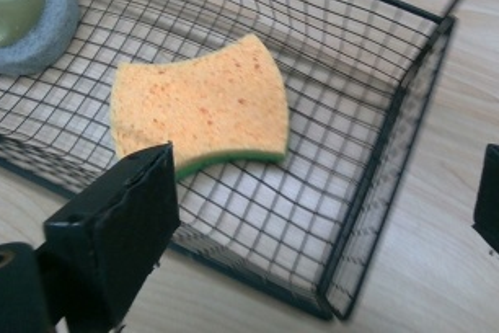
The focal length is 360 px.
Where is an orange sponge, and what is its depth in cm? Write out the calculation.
Location: (199, 110)
Edge pixels: (111, 125), (286, 93)
Size in pixels = √((286 - 111)² + (125 - 93)²) = 178 px
Physical size ≈ 10.0 cm
Distance = focal length × physical size / size in pixels = 360 × 10.0 / 178 = 20.2 cm
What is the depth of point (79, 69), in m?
0.240
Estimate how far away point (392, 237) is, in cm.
20.7
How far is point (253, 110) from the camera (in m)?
0.201
